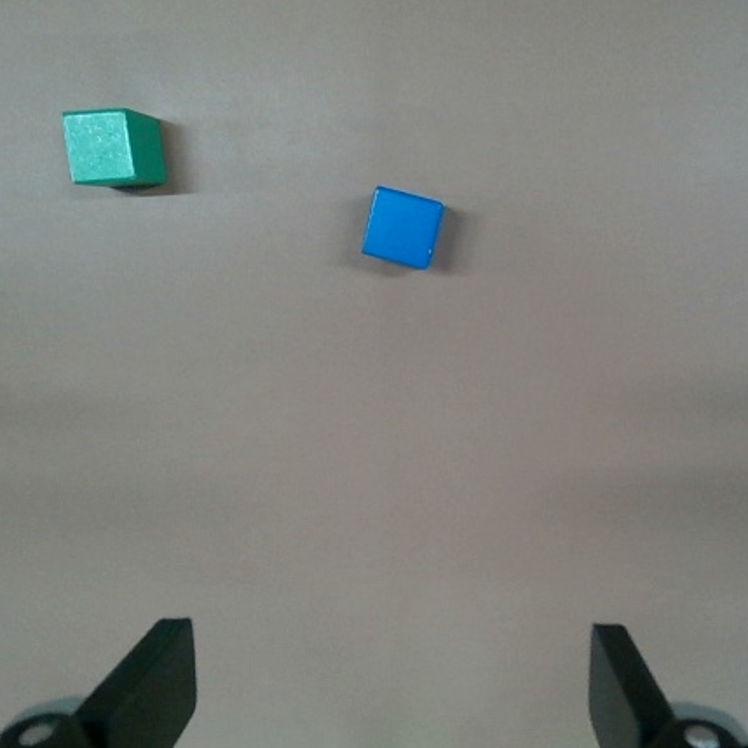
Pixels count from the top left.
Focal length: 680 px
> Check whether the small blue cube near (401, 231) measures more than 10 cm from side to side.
No.
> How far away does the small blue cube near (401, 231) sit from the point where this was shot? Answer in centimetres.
48.8 cm, roughly.
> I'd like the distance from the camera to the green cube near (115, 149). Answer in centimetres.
Close to 48.5 cm.
